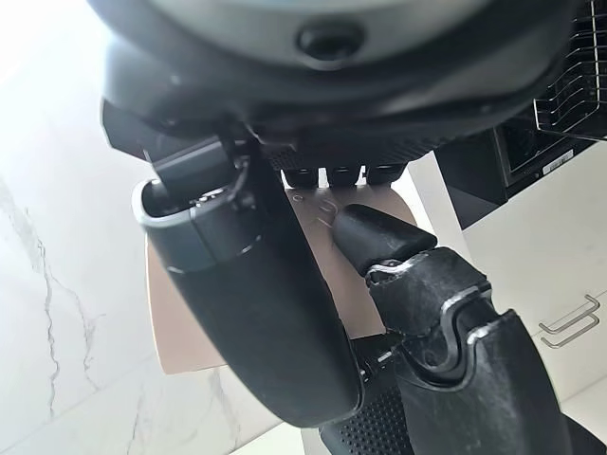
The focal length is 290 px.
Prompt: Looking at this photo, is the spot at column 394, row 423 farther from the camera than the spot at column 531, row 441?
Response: Yes

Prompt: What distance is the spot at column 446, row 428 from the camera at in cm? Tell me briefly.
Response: About 7.7 centimeters.

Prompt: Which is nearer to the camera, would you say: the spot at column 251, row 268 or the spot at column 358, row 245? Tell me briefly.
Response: Looks like the spot at column 251, row 268.

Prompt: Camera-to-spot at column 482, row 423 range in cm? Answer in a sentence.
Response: I'd estimate 7.2 centimeters.

